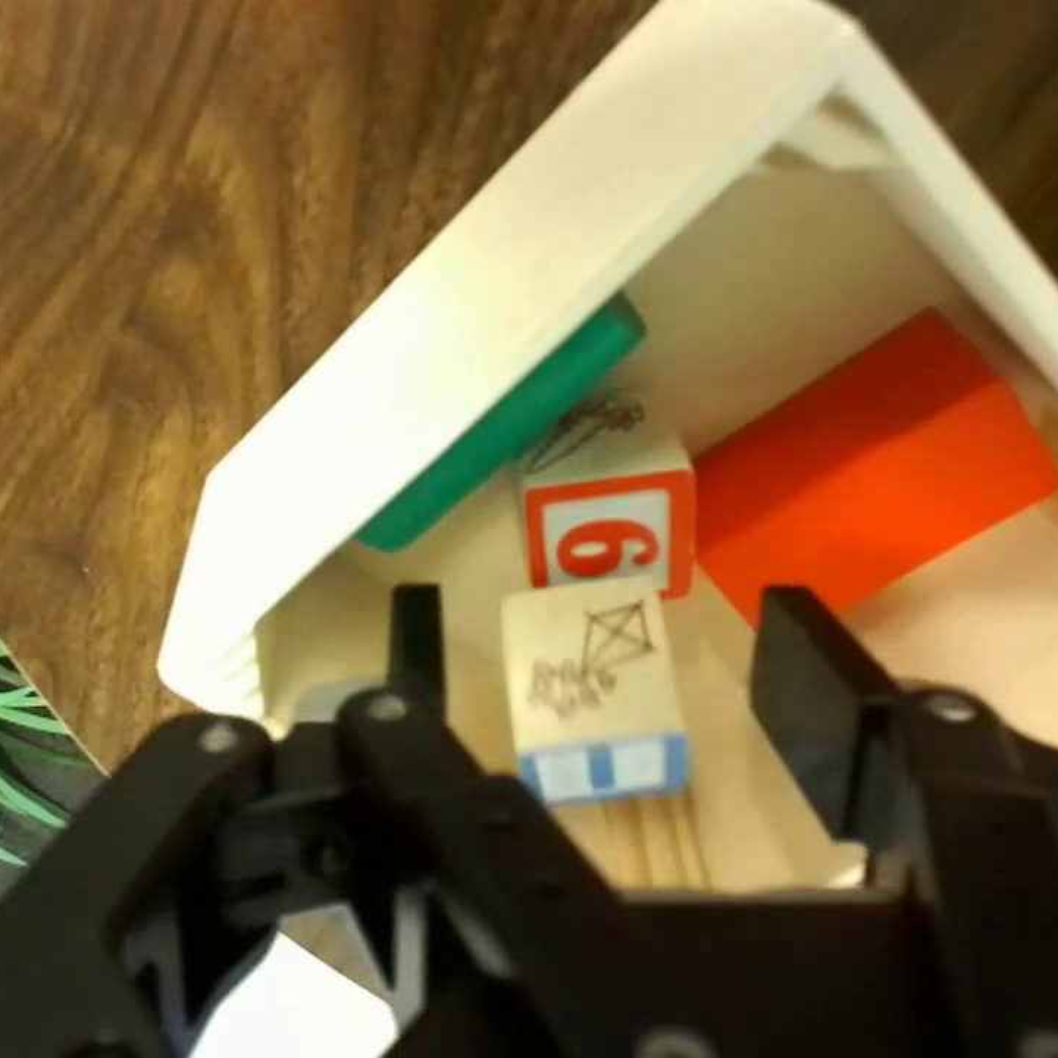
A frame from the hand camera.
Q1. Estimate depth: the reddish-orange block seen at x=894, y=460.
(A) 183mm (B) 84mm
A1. A

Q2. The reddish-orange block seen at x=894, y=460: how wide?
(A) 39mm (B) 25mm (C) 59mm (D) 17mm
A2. A

